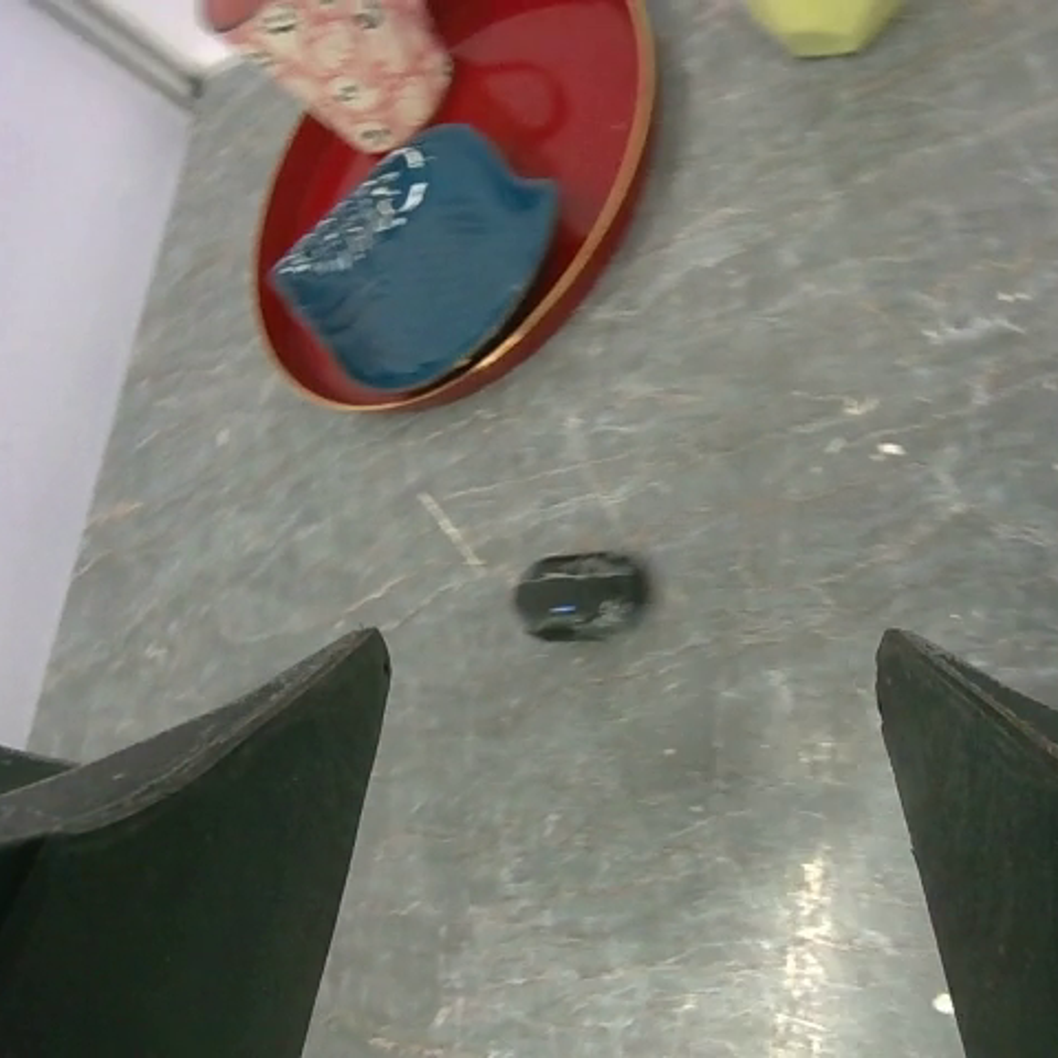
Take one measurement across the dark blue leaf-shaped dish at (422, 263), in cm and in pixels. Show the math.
Actual size ≈ 14.5 cm
Opposite edges: (332, 351), (513, 175)
Size in the image = √((513 − 332)² + (351 − 175)²) = 252 px
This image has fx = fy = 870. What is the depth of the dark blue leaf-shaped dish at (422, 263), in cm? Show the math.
Depth = focal length × actual size / size in the image = 870 × 14.5 / 252 = 50.1 cm
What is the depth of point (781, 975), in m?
0.321
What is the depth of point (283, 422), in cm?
55.4
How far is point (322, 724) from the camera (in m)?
0.118
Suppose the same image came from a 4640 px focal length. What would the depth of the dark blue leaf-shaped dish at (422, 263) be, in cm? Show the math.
Depth = focal length × actual size / size in the image = 4640 × 14.5 / 252 = 267.0 cm
